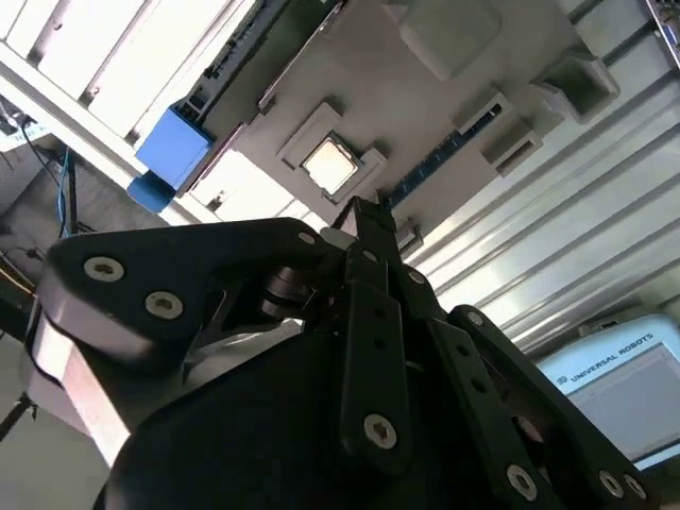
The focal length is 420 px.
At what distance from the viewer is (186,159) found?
0.17m

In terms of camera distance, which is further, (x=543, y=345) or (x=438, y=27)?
(x=543, y=345)

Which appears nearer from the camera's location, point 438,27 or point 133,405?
point 133,405

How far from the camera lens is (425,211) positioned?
1.124 feet

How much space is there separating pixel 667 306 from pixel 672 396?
100mm

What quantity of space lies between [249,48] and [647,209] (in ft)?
1.15

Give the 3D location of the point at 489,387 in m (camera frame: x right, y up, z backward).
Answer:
(0.031, -0.028, -0.086)

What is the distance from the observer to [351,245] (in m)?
0.12

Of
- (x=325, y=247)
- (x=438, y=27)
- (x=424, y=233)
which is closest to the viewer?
(x=325, y=247)

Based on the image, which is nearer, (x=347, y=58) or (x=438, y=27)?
(x=438, y=27)

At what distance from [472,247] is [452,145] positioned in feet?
0.35

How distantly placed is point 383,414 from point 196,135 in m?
0.13

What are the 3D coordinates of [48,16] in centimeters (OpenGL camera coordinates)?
(-19.6, 16.1, -28.3)

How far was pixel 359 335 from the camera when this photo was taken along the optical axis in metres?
0.08

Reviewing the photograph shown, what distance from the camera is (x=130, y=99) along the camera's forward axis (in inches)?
12.23

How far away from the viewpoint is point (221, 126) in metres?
0.16

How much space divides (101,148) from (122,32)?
91mm

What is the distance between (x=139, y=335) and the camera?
0.07 meters

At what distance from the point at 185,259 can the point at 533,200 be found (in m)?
0.33

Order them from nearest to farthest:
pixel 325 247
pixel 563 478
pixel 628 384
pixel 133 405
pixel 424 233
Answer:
pixel 133 405, pixel 563 478, pixel 325 247, pixel 424 233, pixel 628 384

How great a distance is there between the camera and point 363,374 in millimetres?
74

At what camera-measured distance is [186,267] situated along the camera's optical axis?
84 millimetres

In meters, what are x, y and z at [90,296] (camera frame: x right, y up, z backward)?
(-0.040, -0.007, -0.067)
